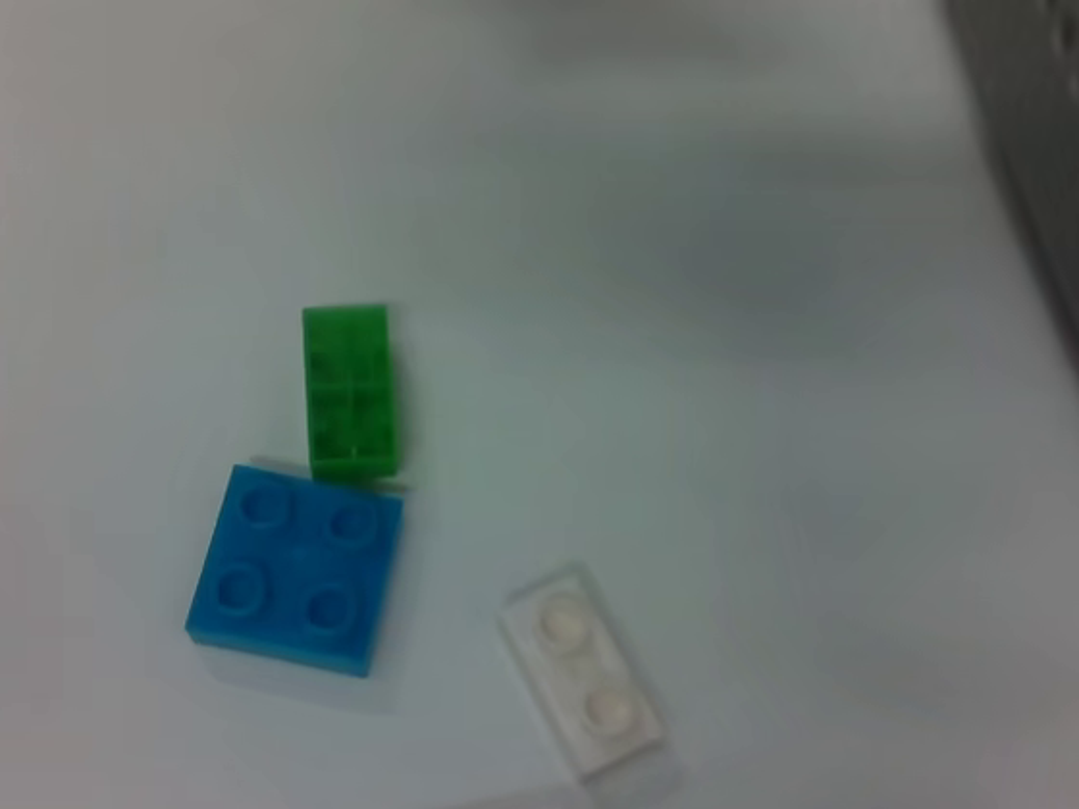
What would the green block at [349, 370] measure tip to tip? Answer in inches. 1.3 in
Find the true width of the blue block at [301, 549]. Answer in inches. 1.2 in
What is the Euclidean distance between the blue block at [301, 549] and the green block at [349, 370]? Answer in inches. 1.4 in
I'd like to know the width of the green block at [349, 370]. Answer in inches. 0.6 in
How far is the blue block at [301, 549] from me, looking through this camera? Answer in inches. 7.8 in
